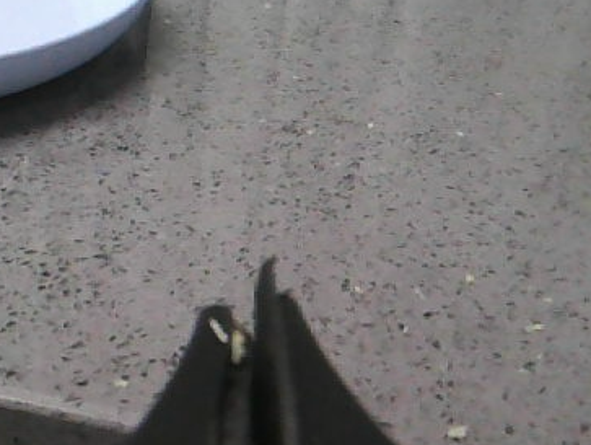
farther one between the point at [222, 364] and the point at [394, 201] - The point at [394, 201].
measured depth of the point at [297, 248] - 10 inches.
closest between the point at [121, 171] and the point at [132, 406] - The point at [132, 406].
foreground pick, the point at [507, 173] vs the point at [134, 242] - The point at [134, 242].
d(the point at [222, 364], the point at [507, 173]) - 9 inches.
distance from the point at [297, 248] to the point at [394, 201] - 2 inches.
